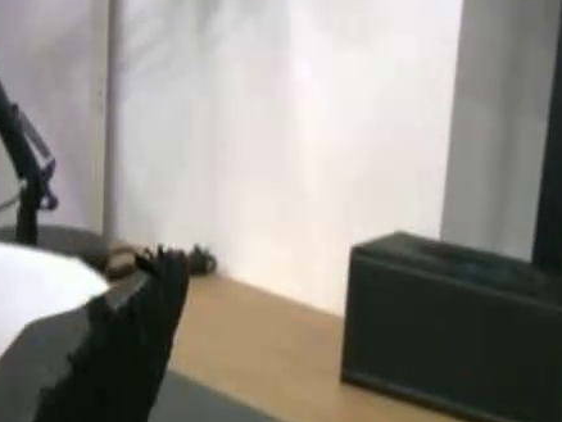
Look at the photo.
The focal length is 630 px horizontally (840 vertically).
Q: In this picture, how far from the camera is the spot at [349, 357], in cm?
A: It's about 54.6 centimeters away.
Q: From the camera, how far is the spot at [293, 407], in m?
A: Approximately 0.525 meters.
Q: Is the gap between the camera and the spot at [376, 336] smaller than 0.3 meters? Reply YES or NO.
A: NO
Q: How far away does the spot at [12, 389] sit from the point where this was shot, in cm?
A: Estimated at 9.0 centimeters.
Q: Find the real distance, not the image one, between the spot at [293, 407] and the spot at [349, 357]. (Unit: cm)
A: About 6.1 centimeters.
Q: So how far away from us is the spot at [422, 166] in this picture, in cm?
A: Looks like 66.7 centimeters.
